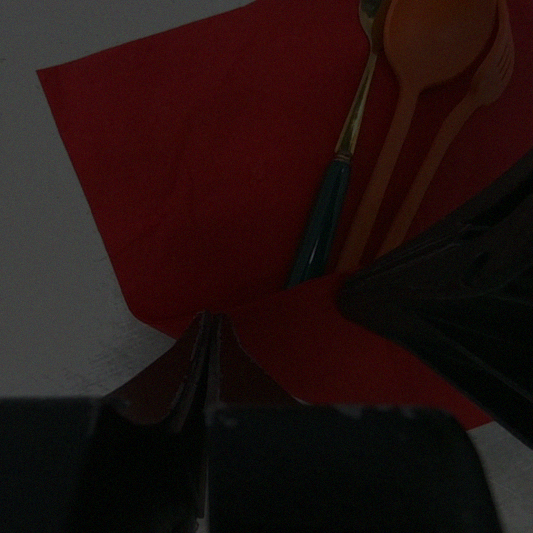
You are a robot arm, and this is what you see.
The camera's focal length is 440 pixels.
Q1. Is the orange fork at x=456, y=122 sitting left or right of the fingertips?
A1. right

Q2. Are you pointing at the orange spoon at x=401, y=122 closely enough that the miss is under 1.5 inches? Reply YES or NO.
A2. NO

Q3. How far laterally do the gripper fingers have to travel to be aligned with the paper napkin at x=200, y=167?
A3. left: 0.3 inches

